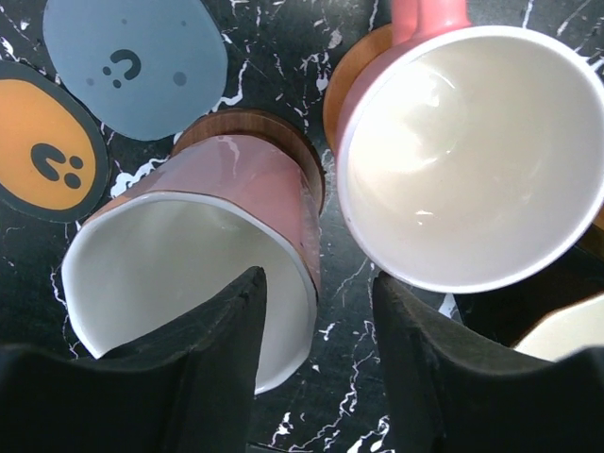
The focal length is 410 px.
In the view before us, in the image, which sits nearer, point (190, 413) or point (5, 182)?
point (190, 413)

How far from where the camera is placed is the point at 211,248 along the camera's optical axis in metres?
0.20

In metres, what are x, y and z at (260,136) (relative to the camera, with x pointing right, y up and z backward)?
(-0.021, 0.047, -0.216)

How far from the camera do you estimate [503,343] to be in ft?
0.48

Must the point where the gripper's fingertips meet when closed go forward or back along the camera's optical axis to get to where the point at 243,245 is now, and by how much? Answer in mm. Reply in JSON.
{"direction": "forward", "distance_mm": 63}

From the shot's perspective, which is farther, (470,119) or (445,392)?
(470,119)

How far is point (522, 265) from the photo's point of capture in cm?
13.0

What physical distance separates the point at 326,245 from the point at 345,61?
10.8 centimetres

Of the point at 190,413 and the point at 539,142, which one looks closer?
the point at 190,413

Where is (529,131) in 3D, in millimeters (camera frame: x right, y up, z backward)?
(82, 34, -141)

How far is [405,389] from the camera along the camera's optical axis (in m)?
0.09

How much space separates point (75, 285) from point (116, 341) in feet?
0.09

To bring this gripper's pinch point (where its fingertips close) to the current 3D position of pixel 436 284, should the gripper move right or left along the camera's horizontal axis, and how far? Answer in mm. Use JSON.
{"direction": "right", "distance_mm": 39}

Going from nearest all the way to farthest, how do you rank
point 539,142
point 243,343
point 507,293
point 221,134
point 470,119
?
point 243,343 → point 539,142 → point 507,293 → point 470,119 → point 221,134

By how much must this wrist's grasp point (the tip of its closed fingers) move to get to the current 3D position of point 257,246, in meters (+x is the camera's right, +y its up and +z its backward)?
(-0.028, 0.009, -0.059)

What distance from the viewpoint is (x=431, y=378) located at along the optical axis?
70mm

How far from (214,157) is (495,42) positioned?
0.10 meters

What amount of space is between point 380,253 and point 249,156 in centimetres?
7.1

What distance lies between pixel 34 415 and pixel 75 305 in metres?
0.11

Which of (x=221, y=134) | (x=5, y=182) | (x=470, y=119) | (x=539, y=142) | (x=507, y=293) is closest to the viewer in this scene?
(x=539, y=142)

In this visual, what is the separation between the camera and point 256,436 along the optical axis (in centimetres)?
33.3

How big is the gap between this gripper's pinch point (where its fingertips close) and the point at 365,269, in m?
0.12

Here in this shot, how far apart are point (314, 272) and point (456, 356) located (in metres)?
0.06

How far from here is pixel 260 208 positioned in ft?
0.41

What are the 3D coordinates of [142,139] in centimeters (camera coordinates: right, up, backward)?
(-8.8, 4.8, -23.1)

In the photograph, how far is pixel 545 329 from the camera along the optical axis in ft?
0.43

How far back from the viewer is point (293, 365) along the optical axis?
138 mm
